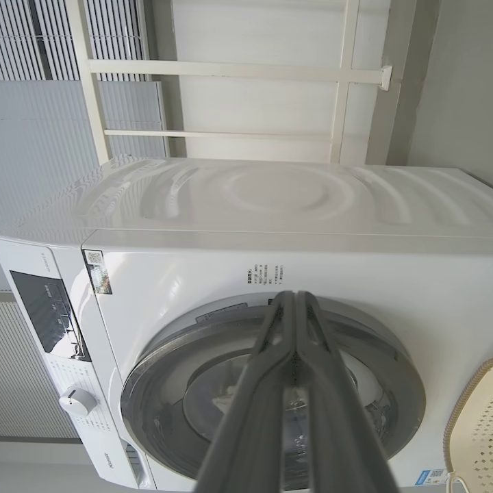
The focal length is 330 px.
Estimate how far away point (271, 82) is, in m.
1.052
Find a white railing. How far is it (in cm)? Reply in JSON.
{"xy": [344, 74], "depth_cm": 100.9}
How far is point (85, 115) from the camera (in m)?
1.114
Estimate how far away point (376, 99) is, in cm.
110.2
